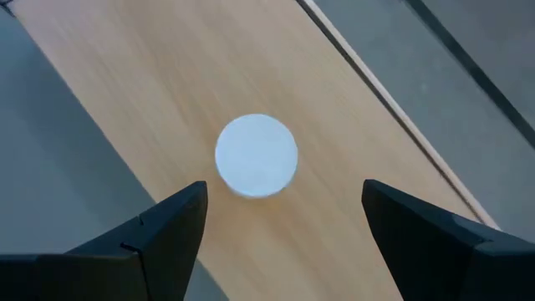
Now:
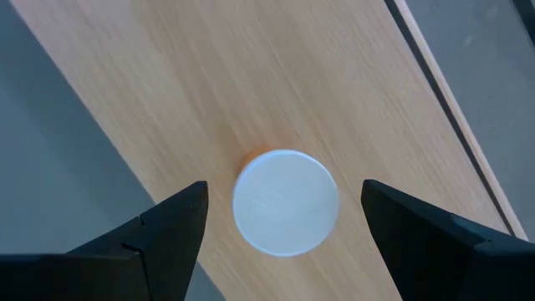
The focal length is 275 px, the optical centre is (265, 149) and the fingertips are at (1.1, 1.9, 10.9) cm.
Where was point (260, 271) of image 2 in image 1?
[257, 264]
